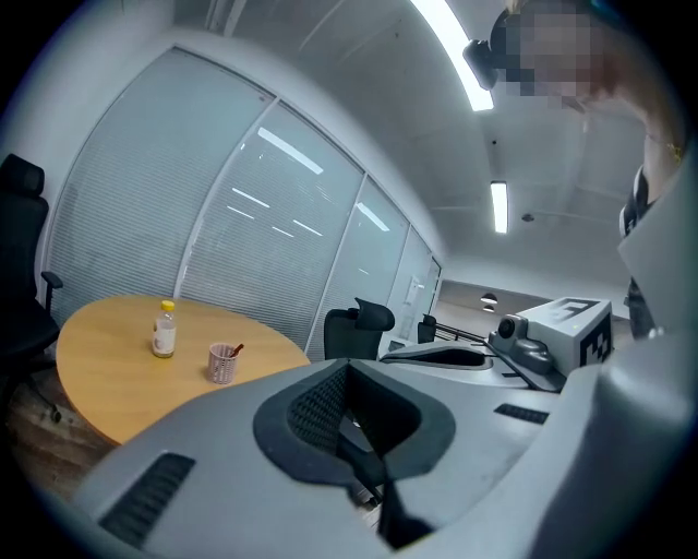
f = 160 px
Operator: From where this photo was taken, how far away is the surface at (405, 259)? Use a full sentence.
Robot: The distance between the lens and the surface at (405, 259) is 2.394 m.
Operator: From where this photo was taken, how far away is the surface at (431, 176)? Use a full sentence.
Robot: The distance between the lens and the surface at (431, 176) is 2.501 m.
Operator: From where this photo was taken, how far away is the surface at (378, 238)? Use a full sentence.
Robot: The distance between the lens and the surface at (378, 238) is 1.922 m.
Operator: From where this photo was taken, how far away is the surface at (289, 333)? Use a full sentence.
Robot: The distance between the lens and the surface at (289, 333) is 1.371 m.
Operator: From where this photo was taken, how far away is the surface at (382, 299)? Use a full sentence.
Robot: The distance between the lens and the surface at (382, 299) is 2.165 m.
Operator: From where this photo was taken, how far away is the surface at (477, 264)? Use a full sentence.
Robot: The distance between the lens and the surface at (477, 264) is 3.308 m.
